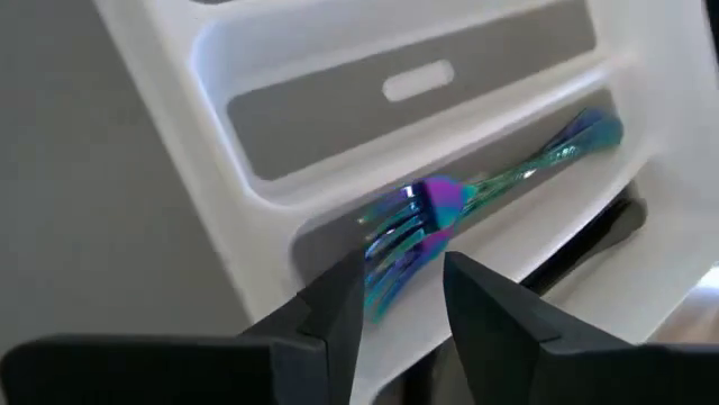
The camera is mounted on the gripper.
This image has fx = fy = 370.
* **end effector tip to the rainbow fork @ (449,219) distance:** 2.6 in.
